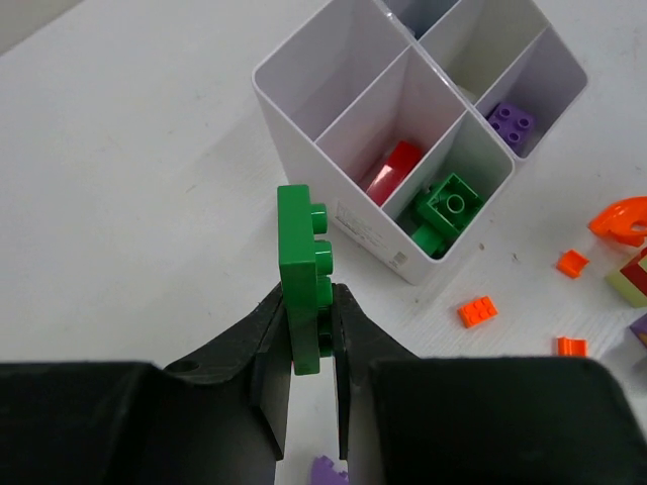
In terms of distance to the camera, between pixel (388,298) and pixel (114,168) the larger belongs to pixel (114,168).
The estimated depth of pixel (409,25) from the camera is 323 mm.
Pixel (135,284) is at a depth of 324 mm.
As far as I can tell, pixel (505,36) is 302 mm from the camera.
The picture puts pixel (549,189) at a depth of 333 mm.
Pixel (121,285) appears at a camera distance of 325 mm.
